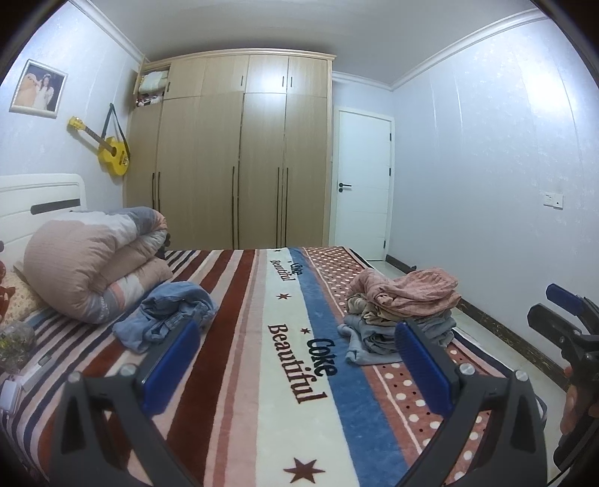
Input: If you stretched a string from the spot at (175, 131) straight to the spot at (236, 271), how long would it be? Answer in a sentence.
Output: I'd say 170.2 cm.
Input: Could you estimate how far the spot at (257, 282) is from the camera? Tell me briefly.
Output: About 91.8 cm from the camera.
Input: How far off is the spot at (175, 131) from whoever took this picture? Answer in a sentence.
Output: I'd estimate 175.1 cm.
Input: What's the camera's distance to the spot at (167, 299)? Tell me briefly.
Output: 48.9 cm.
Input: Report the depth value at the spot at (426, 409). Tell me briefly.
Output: Depth: 29.5 cm.
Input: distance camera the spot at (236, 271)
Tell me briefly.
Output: Around 103.3 cm.
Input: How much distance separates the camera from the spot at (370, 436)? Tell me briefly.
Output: Maybe 26.5 cm.
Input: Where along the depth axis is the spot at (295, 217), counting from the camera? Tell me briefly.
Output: About 217.2 cm.
